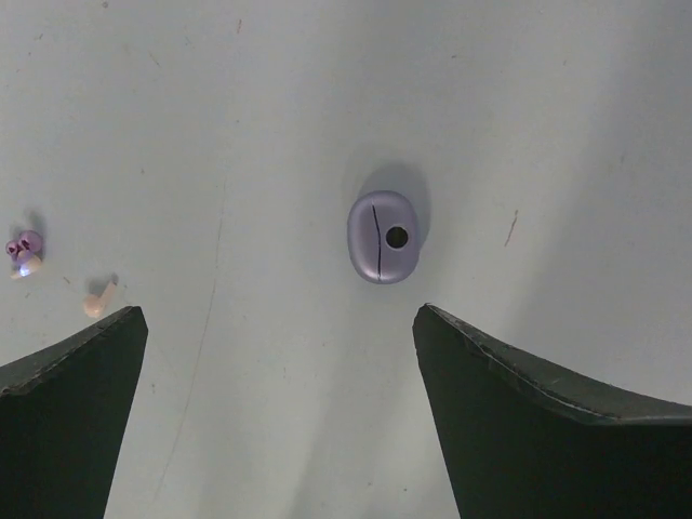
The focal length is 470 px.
If the gripper were to line up with the cream earbud at (93, 303), would it shift left or right? Reply in plain English.

From what I can see, left.

What's the depth of the cream earbud at (93, 303) in this frame? Reply in plain English.

That's 360 millimetres.

